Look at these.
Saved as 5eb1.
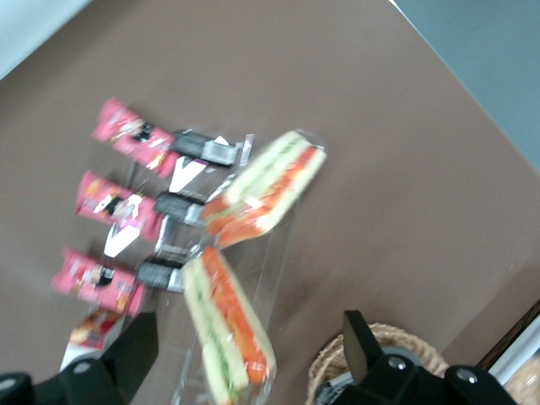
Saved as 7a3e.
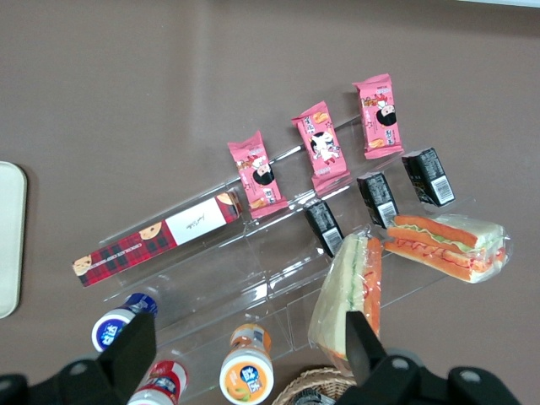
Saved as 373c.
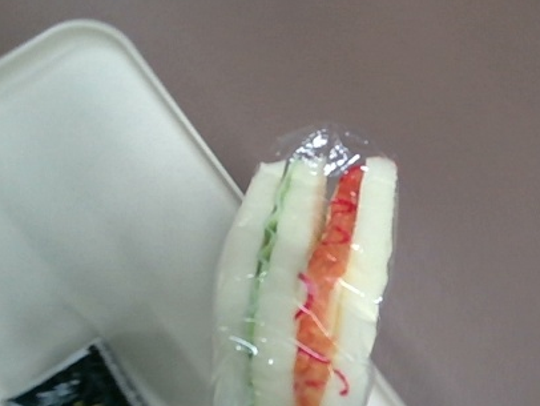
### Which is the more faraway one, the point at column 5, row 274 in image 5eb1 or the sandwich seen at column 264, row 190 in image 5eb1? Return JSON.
{"result": "point at column 5, row 274 in image 5eb1"}

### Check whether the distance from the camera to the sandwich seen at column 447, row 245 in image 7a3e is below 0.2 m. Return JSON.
{"result": false}

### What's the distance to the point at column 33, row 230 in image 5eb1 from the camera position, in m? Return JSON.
{"result_m": 0.487}

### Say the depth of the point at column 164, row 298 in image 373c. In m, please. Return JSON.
{"result_m": 0.312}

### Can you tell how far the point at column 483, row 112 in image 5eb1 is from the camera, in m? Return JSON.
{"result_m": 0.539}

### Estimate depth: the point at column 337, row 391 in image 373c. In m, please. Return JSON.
{"result_m": 0.118}

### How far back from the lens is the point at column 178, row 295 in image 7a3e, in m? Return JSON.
{"result_m": 0.545}

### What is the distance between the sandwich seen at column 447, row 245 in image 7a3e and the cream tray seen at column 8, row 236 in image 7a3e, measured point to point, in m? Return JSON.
{"result_m": 0.662}

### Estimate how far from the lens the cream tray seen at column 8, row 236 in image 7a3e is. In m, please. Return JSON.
{"result_m": 0.546}

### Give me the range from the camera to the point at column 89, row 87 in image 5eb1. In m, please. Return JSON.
{"result_m": 0.490}

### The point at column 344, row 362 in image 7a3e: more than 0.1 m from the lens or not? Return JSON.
{"result": true}

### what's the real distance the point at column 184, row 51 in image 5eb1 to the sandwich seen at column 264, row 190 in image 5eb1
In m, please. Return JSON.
{"result_m": 0.342}

